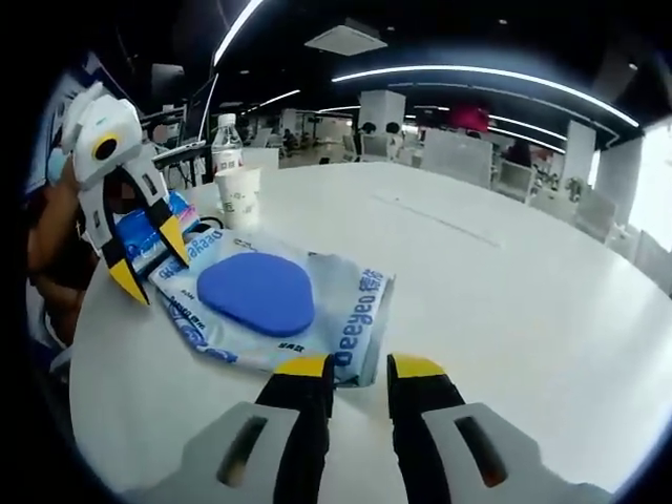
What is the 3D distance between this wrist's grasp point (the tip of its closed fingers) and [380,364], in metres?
0.02

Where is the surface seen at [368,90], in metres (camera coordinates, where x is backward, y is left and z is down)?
(-4.104, -0.232, -3.786)

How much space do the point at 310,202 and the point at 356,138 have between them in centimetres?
309.3

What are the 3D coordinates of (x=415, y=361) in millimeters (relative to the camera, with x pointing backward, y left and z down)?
(-96, -27, 51)

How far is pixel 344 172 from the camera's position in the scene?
2.368 feet

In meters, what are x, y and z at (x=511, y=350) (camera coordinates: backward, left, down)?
(-0.142, -0.129, 0.080)

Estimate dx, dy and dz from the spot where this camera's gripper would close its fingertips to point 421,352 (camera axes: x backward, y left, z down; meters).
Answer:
(-0.019, -0.035, 0.015)

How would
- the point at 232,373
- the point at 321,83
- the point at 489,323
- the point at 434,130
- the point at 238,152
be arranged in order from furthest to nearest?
the point at 321,83, the point at 434,130, the point at 238,152, the point at 489,323, the point at 232,373

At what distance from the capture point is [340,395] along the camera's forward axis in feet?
0.38

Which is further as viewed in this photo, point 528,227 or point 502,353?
point 528,227

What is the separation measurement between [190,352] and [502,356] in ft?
0.79

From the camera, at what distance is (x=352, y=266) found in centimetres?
19.2

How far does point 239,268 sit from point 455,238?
294 mm

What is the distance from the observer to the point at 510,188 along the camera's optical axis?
195.7 cm

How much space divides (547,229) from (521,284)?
1.342 feet

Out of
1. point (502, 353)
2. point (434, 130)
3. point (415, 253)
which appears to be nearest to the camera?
point (502, 353)

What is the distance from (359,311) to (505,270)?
0.732 ft

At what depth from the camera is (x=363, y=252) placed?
0.27m

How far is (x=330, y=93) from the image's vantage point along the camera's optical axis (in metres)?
4.17

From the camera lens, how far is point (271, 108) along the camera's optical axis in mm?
4244

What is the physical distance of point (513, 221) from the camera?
1.500 feet

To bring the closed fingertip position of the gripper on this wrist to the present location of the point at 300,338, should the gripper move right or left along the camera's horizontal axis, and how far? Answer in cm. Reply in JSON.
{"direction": "left", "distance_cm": 5.0}

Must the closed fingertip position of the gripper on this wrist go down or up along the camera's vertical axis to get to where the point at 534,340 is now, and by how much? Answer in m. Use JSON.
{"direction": "down", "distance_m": 0.024}

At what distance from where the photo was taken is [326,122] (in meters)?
4.52

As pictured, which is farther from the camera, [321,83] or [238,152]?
[321,83]
